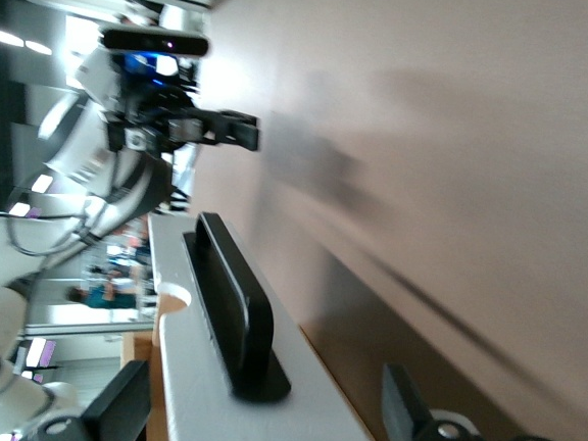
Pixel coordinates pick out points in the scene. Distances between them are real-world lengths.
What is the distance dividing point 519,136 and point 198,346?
21.1 centimetres

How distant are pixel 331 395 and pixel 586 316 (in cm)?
12.6

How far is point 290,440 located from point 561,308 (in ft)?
0.486

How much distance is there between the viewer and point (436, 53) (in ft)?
0.951

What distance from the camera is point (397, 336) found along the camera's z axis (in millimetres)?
314

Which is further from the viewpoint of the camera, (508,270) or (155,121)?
(155,121)

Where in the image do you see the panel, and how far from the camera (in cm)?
[223,421], 15.6 cm

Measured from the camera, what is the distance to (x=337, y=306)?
405mm

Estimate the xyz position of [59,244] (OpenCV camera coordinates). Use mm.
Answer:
(-345, 36, 579)

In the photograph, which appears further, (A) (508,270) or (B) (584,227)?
(A) (508,270)

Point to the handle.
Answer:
(230, 298)

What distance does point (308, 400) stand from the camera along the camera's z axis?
0.563 feet

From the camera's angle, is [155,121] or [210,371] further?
[155,121]

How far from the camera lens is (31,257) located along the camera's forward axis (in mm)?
586

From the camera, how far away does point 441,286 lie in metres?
0.273

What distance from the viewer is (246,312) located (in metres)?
0.178

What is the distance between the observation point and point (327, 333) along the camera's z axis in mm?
424

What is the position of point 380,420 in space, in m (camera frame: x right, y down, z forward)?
(0.073, 0.169, 0.330)

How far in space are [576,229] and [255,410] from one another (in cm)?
17.3
